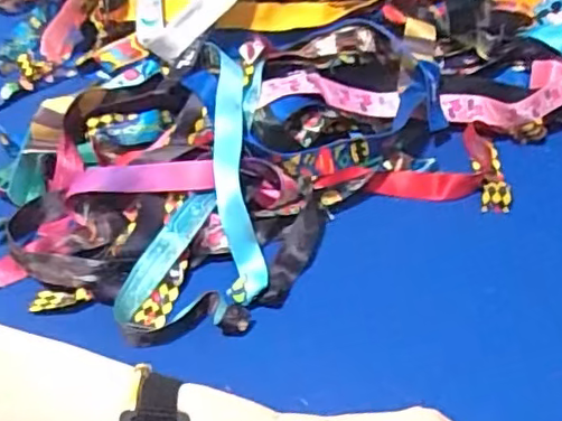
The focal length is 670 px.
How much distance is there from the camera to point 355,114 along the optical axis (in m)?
0.546

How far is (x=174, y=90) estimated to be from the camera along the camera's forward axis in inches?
20.53

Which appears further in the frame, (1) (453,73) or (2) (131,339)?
(1) (453,73)

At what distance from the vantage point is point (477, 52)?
0.570 metres

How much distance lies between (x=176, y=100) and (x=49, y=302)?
17.9 centimetres

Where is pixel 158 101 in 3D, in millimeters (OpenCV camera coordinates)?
(-94, -82, 525)

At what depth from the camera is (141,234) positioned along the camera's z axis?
0.472 metres

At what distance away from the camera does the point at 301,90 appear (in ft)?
1.721

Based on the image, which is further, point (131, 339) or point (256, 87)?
point (256, 87)

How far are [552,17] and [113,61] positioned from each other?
37.6 cm

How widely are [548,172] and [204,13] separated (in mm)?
295

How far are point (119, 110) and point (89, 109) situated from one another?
0.025 m

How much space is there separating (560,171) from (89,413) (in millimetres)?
398

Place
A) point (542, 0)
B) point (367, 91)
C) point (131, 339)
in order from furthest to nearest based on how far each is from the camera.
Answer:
point (542, 0)
point (367, 91)
point (131, 339)

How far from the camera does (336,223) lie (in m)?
0.500

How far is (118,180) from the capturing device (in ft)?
1.603

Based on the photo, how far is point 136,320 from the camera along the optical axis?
1.467ft

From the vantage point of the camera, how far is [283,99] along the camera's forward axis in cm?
51.4

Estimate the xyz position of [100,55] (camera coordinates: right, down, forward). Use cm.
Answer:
(-15.5, -13.1, 59.5)

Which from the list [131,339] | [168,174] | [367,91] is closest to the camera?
[131,339]

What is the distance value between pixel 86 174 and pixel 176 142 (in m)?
0.069

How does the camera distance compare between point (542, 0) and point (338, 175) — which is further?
point (542, 0)

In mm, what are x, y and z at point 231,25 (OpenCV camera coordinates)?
(-40, -147, 561)
